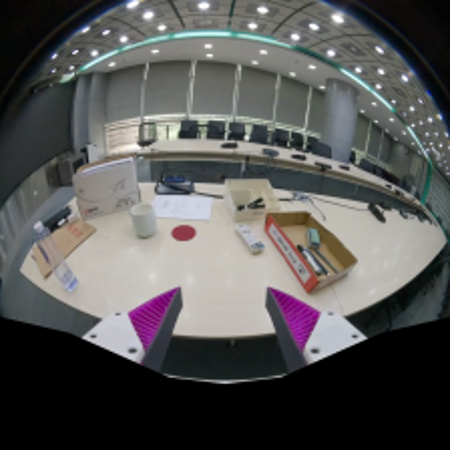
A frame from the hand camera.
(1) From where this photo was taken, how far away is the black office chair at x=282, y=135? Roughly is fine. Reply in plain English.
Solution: In this image, the depth of the black office chair at x=282, y=135 is roughly 497 cm.
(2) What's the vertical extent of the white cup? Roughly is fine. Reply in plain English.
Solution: The white cup rises 10 cm from the tabletop.
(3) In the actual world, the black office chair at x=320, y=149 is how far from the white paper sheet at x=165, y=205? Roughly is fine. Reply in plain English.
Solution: The white paper sheet at x=165, y=205 lies at a distance from the black office chair at x=320, y=149 of about 351 cm.
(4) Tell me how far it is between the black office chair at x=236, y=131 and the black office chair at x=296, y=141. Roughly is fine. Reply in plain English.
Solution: The estimated distance from the black office chair at x=296, y=141 to the black office chair at x=236, y=131 is 217 cm.
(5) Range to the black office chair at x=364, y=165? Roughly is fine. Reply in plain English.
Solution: The black office chair at x=364, y=165 is at a depth of 304 cm.
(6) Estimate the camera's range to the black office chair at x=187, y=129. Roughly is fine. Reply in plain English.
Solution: The z-distance from the camera to the black office chair at x=187, y=129 is 420 cm.
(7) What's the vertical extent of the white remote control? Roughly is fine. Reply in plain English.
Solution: As it sits, the white remote control is 3 cm tall.
